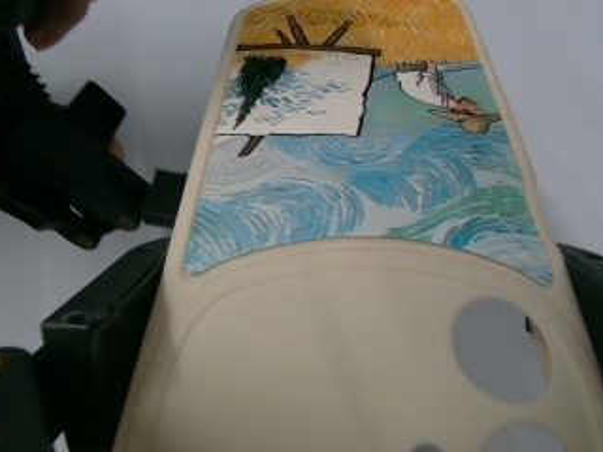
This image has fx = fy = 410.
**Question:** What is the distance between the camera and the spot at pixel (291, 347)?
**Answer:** 2.5in

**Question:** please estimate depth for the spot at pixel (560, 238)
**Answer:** 7.0in

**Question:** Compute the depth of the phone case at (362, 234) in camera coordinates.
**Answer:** 2.8in

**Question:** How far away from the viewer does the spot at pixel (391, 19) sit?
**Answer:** 4.4in

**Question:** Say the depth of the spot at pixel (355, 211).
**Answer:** 2.9in

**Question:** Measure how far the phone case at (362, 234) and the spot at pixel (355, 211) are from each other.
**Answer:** 0.2in

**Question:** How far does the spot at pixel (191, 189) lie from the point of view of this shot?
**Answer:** 3.1in

